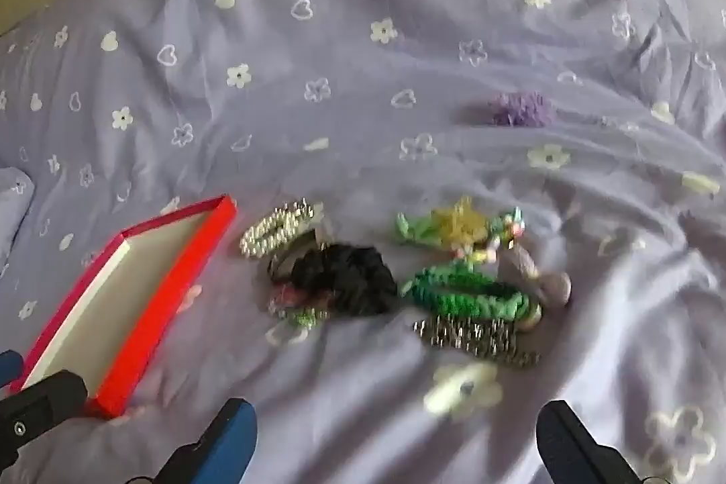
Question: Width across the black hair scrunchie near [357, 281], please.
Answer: 78 mm

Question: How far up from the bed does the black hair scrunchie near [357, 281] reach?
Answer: 16 mm

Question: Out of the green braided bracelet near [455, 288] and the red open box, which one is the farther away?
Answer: the red open box

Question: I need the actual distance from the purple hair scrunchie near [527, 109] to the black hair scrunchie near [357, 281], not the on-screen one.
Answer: 415 mm

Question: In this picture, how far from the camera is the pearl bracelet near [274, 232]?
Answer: 398 mm

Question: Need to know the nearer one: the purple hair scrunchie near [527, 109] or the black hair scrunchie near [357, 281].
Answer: the black hair scrunchie

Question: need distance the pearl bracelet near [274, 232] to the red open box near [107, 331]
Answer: 204 mm

